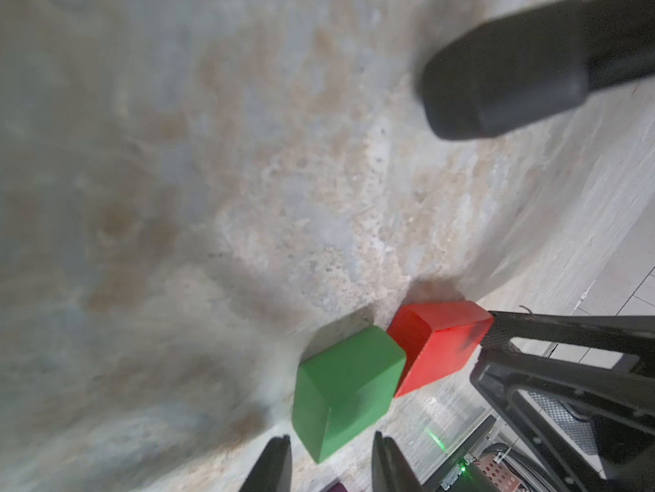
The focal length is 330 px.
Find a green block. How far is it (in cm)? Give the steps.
Location: (348, 379)
Opposite edges: (293, 426), (399, 346)
Apparent size = √((399 - 293)² + (426 - 346)²) = 133 px
Actual size ≈ 3.9 cm
Distance from the camera = focal length × actual size / apparent size = 330 × 3.9 / 133 = 9.7 cm
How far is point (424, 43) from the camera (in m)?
0.061
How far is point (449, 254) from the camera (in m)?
0.116
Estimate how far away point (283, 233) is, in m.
0.063
